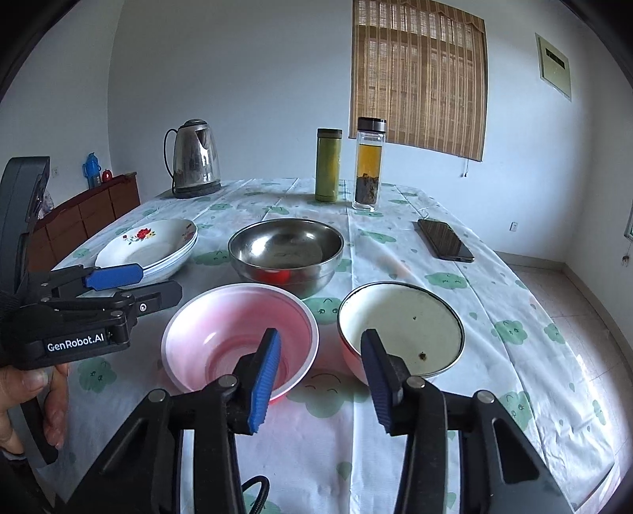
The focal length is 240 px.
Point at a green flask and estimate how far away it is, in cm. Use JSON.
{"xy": [328, 164], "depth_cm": 54.6}
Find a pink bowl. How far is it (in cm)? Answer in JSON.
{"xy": [239, 336], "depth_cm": 20.7}
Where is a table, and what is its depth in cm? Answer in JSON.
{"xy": [495, 316], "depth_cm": 24.8}
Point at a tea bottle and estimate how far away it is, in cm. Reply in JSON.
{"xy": [370, 162], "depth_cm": 49.4}
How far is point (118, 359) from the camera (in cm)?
17.2
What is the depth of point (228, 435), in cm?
5.3
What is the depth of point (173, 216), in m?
0.50
